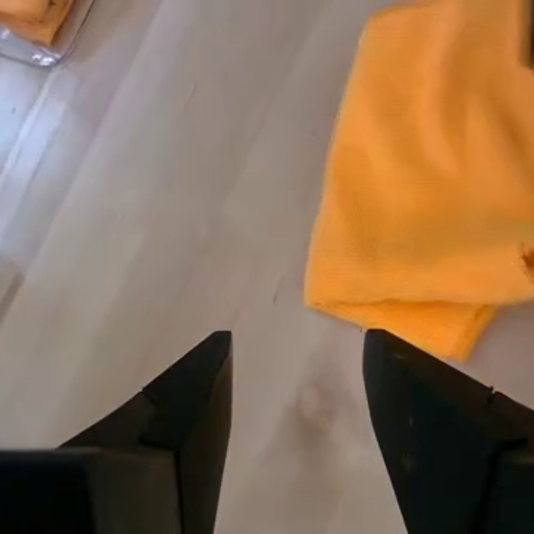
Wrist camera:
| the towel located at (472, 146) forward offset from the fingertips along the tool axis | 12.7 cm. |
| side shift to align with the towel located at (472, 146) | Right 9.2 cm. |
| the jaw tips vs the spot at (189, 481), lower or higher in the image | Higher. |
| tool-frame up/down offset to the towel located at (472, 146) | Up 3.5 cm. |
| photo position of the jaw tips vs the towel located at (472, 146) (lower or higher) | Lower. |
